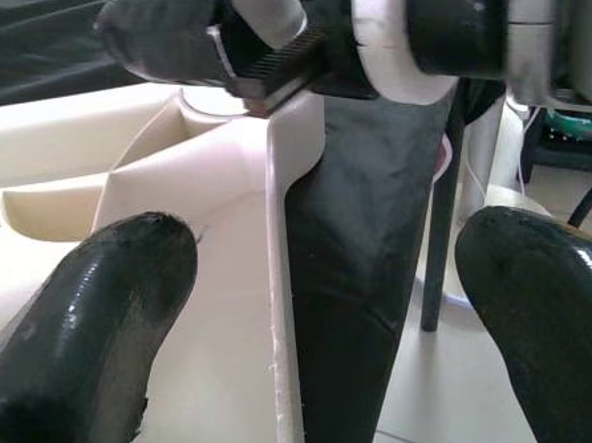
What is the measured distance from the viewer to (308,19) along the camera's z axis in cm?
14.2

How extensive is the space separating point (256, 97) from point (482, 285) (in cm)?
7.8

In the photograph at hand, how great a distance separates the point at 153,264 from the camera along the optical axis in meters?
0.08

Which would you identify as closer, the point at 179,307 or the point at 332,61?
the point at 179,307

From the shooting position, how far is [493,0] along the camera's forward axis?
11.5 centimetres

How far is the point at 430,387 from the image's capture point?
34.52 inches

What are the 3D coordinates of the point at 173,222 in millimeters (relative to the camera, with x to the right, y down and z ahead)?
(-22, 0, 96)

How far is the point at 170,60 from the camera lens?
6.20 inches

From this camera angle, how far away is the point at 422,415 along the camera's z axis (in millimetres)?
859

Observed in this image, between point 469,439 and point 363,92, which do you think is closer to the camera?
point 363,92

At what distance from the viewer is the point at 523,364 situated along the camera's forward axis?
0.08 m

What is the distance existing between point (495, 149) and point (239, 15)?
0.77 metres

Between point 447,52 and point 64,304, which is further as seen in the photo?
point 447,52

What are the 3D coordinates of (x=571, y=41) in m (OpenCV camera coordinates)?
(0.058, -0.038, 0.114)

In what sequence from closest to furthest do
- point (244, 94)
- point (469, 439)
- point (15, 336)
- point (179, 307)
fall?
1. point (15, 336)
2. point (179, 307)
3. point (244, 94)
4. point (469, 439)

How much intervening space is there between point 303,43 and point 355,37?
0.66 inches

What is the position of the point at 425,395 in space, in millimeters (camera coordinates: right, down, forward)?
(206, 278, 873)

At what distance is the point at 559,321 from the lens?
7.3 centimetres

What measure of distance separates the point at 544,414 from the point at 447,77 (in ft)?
0.30

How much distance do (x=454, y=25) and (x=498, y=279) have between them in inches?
2.49

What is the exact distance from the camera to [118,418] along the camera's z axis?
68 millimetres

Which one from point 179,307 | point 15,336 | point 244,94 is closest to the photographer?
point 15,336

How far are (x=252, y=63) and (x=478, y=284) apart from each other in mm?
87
